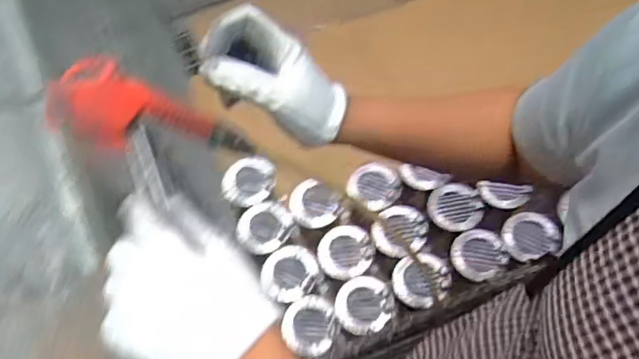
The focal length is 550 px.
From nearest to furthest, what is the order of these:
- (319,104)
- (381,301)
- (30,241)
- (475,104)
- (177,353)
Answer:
(177,353)
(319,104)
(475,104)
(30,241)
(381,301)

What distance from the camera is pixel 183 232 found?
35.7 centimetres

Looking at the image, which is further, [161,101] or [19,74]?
[19,74]

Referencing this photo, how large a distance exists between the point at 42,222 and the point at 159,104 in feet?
0.724

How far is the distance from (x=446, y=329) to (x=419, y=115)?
26.1cm

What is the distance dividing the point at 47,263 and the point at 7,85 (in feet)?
0.760

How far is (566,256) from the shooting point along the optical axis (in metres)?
0.340

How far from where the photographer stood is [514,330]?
1.634ft

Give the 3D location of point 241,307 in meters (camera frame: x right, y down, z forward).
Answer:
(-0.049, 0.081, 0.347)

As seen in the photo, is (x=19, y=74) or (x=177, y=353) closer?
(x=177, y=353)

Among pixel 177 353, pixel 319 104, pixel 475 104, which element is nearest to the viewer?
pixel 177 353

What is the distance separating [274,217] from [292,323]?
0.608 ft

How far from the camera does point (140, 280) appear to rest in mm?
354

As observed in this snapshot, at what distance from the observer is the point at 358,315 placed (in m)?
0.869

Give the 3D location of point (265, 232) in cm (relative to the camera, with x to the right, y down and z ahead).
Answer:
(-9.2, 9.1, 93.7)

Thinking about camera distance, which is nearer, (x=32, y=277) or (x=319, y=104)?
(x=319, y=104)

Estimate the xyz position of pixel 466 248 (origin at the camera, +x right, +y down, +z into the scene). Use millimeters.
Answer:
(248, 115, 922)

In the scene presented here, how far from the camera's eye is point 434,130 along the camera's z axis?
0.475m

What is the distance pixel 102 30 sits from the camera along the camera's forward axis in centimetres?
91.2

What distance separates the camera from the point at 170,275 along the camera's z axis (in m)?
0.349

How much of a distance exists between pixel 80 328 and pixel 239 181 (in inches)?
21.49

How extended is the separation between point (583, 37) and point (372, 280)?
1376 millimetres

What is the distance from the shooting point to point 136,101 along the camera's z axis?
41.5 centimetres
